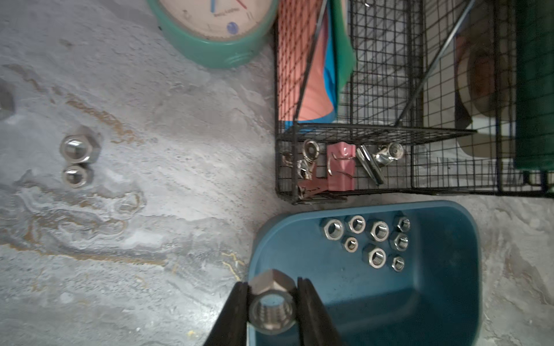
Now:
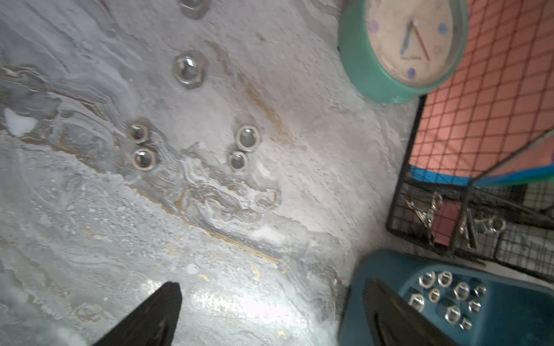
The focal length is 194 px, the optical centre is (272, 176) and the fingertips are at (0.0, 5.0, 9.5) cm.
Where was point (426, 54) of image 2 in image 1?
[240, 2]
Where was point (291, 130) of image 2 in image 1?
[134, 126]
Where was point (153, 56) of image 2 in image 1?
out of view
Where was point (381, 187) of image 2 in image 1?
[258, 154]
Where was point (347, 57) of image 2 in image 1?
[167, 34]
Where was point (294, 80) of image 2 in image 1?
[119, 74]
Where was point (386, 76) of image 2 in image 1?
[200, 41]
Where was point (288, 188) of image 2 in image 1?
[150, 185]
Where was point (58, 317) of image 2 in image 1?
out of view
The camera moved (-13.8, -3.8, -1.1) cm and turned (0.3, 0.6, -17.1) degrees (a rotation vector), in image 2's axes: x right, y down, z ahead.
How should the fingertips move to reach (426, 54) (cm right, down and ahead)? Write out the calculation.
Match in image 1: (240, 2)
Lens distortion: small
Corrected for the turn = (240, 2) rotated by (-0.3, -0.6, 17.1) degrees = (290, 2)
Disparity in x = 290 − 426 = -136 px
Pixels from centre = 290 − 272 = 18 px
Depth = (focal length × move right − pixels from centre × move ahead) ÷ disparity = (194 × (-13.8) − 18 × (-1.1)) ÷ (-136) = (-2677.2 − (-19.8)) ÷ (-136) = -2657.4 ÷ (-136) = 19.5 cm
Right of the camera ≈ 15.6 cm
Down from the camera ≈ -11.5 cm
Offset = (right, down, depth) − fingertips = (15.6, -11.5, 19.5) − (0.0, 5.0, 9.5) = (15.6, -16.5, 10.0) cm
Between the fingers? no
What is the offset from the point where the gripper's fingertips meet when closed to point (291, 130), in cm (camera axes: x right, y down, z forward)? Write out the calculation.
Match in image 1: (134, 126)
Lens distortion: small
Corrected for the turn = (134, 126) rotated by (-0.3, -0.6, 17.1) degrees = (152, 88)
Disparity in x = 152 − 291 = -139 px
Pixels from centre = 152 − 272 = -120 px
Depth = (focal length × move right − pixels from centre × move ahead) ÷ disparity = (194 × (-13.8) − (-120) × (-1.1)) ÷ (-139) = (-2677.2 − 132) ÷ (-139) = -2809.2 ÷ (-139) = 20.2 cm
Right of the camera ≈ 2.0 cm
Down from the camera ≈ -4.5 cm
Offset = (right, down, depth) − fingertips = (2.0, -4.5, 20.2) − (0.0, 5.0, 9.5) = (2.0, -9.5, 10.7) cm
Between the fingers? no
